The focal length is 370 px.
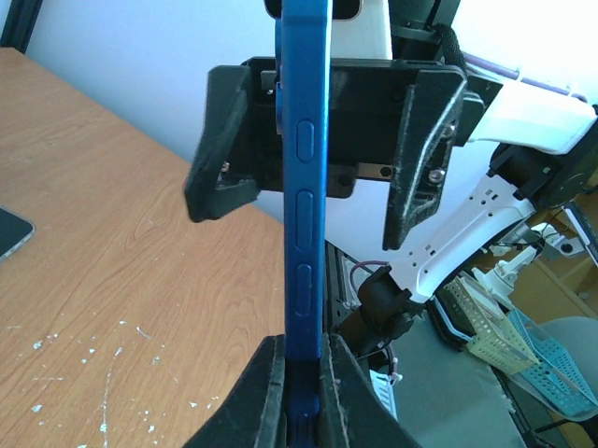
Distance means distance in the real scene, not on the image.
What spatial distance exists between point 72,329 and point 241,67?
0.31 m

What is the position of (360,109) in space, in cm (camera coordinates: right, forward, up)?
(3.0, 16.8, 5.3)

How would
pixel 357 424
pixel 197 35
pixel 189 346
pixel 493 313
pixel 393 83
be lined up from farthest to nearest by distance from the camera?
pixel 493 313, pixel 197 35, pixel 189 346, pixel 393 83, pixel 357 424

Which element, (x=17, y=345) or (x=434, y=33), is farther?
(x=17, y=345)

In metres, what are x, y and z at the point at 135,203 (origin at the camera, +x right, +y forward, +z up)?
(-0.239, 0.541, 0.032)

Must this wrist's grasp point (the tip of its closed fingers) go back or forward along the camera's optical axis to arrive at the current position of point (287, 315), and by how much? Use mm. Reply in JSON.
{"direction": "back", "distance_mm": 20}

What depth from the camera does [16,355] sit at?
0.30m

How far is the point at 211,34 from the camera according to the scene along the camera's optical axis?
2.234 feet

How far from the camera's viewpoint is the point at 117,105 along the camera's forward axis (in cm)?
74.0

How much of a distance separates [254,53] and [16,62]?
0.41m

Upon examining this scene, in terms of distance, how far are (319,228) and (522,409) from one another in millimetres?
1042

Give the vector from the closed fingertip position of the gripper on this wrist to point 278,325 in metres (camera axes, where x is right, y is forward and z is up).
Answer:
(-0.026, 0.445, -0.113)

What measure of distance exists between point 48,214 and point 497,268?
1.49 metres

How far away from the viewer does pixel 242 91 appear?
0.507 ft

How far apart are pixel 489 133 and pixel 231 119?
0.26m

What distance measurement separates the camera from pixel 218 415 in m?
0.06

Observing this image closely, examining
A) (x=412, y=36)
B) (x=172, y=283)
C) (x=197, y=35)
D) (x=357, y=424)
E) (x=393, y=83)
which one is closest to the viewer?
(x=357, y=424)

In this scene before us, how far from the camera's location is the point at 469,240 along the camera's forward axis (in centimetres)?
46.8

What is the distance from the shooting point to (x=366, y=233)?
865 millimetres

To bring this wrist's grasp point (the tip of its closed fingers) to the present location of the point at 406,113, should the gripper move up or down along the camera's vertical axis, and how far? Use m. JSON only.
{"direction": "up", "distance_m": 0.077}

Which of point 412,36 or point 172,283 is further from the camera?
point 172,283

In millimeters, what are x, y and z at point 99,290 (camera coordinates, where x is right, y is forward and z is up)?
(-213, 394, -71)

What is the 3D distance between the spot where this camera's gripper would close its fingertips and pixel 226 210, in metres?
0.07

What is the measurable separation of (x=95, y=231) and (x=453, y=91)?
445mm

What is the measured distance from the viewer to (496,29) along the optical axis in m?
0.64

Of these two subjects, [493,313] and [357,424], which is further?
[493,313]

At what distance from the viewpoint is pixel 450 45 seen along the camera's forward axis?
0.746 ft
